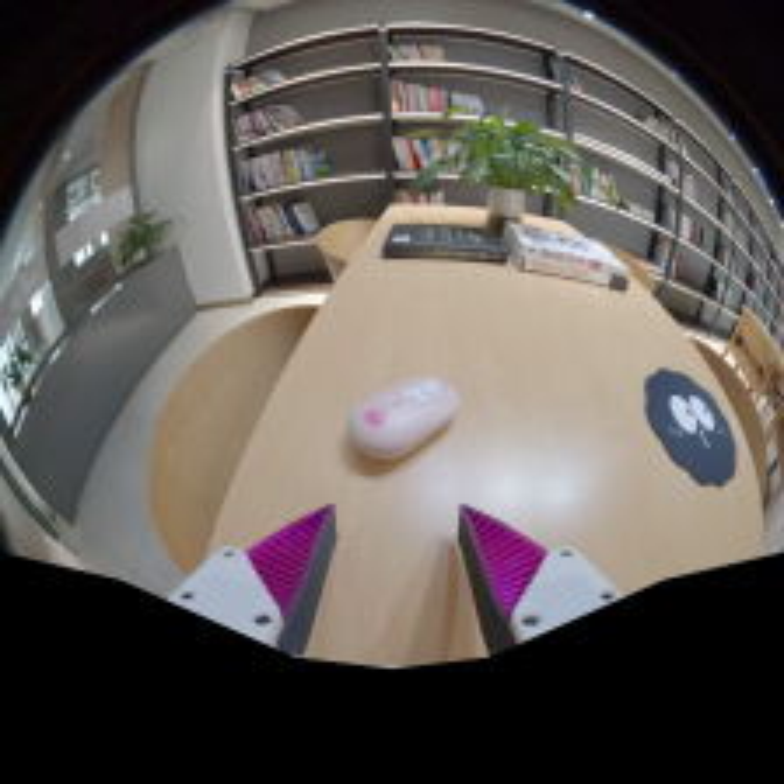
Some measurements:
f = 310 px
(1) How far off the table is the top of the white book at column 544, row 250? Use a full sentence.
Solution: Measured up from the table, the highest point of the white book at column 544, row 250 is at 5.3 cm.
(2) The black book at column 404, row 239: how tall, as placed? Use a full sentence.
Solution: The black book at column 404, row 239 stands 3.2 cm high.
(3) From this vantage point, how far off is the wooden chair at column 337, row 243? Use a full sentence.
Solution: The wooden chair at column 337, row 243 is at a depth of 89.4 cm.
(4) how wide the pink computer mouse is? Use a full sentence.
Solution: To fit around the pink computer mouse, the fingers should spread 5.6 cm.
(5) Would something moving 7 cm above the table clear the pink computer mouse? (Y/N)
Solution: Y
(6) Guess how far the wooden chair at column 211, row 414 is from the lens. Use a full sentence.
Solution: The scene depth at the wooden chair at column 211, row 414 is 40.0 cm.
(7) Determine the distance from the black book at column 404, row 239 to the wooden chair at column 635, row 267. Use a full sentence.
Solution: A string stretched from the black book at column 404, row 239 to the wooden chair at column 635, row 267 would measure 81.0 cm.
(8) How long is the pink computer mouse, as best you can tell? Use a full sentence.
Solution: The actual length of the pink computer mouse is close to 9.7 cm.
